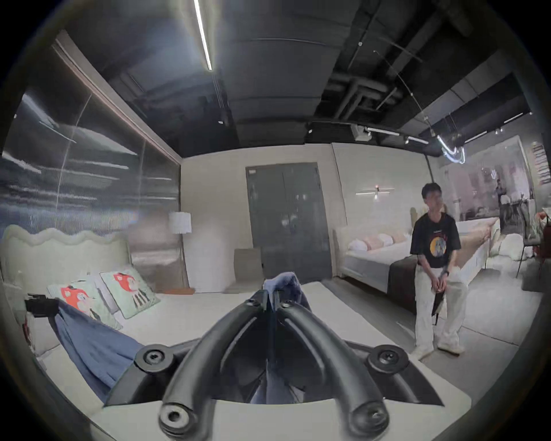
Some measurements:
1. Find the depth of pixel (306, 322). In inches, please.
2.8 inches
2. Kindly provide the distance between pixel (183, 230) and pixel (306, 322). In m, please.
2.479 meters
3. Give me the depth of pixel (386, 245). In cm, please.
243.3 centimeters
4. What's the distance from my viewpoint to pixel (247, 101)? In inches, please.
71.9 inches
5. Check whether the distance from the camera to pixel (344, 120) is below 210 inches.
yes
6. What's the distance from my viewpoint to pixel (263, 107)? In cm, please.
201.2 centimeters
